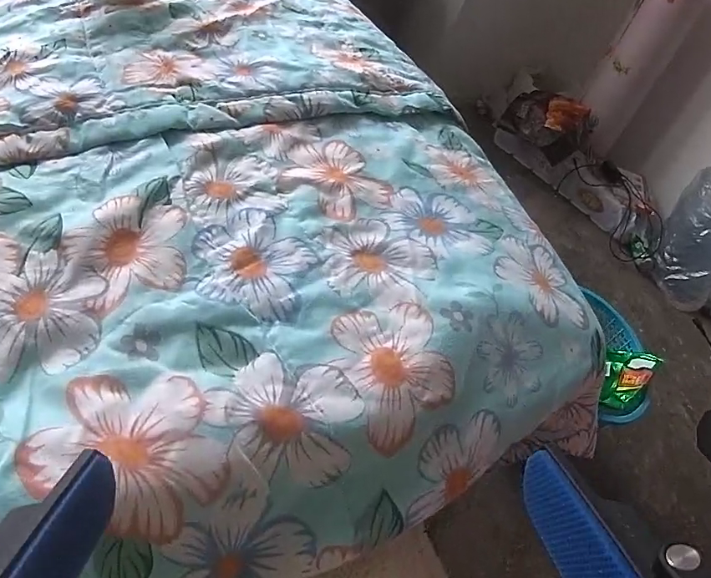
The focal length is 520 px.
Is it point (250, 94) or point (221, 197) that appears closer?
point (221, 197)

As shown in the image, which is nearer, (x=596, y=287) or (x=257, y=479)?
(x=257, y=479)

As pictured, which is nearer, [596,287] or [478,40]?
[596,287]

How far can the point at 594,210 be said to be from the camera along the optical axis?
138.6 centimetres

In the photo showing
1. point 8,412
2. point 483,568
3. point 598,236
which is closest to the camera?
point 8,412

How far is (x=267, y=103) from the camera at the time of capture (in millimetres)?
335

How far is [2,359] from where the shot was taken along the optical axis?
174 mm

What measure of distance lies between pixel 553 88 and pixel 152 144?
5.761 feet

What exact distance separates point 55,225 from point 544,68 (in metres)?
1.83

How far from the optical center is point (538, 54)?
1.57 m

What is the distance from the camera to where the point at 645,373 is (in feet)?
2.33

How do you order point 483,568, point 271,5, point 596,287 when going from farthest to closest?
point 596,287 > point 483,568 > point 271,5

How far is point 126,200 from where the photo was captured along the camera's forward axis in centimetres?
24.6

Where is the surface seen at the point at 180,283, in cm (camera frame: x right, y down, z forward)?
(-8.2, -0.3, 23.2)

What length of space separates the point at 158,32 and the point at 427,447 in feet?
1.23

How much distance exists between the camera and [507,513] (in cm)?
74.5

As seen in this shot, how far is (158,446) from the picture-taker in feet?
0.57

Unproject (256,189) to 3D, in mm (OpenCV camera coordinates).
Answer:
(-56, -58, 289)

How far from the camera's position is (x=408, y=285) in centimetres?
26.9

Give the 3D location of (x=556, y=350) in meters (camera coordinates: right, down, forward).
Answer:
(0.118, 0.035, 0.283)

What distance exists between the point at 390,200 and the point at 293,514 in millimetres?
200

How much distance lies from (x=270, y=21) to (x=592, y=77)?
1.34 meters

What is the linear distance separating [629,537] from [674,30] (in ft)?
5.25
